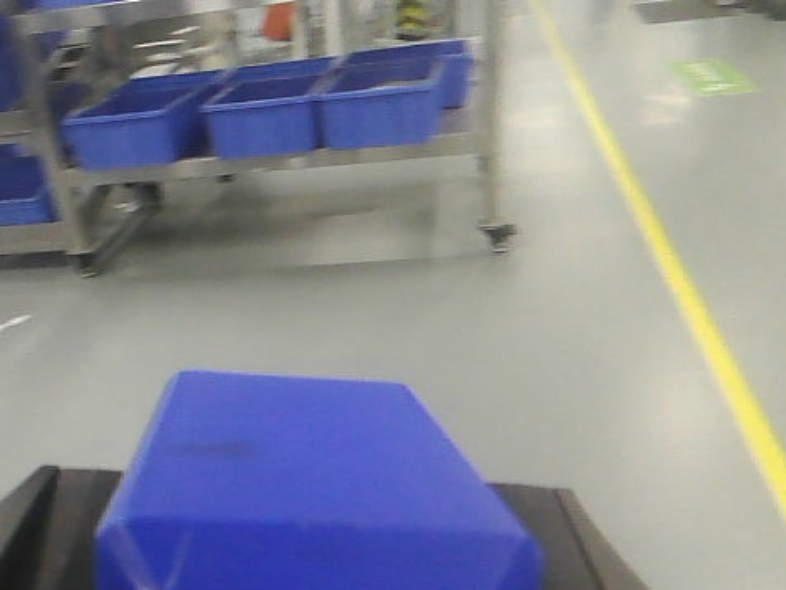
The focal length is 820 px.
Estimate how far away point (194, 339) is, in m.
2.344
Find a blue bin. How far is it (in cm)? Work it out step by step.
Position in the image: (382, 103)
Edge pixels: (319, 108), (437, 100)
Size in the image = sqrt((437 - 319)^2 + (108 - 100)^2) = 118 px
Real size: about 32.3 cm
Distance = focal length * real size / size in the image = 820 * 32.3 / 118 = 224.5 cm
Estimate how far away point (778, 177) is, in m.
2.680
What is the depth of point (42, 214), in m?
2.832
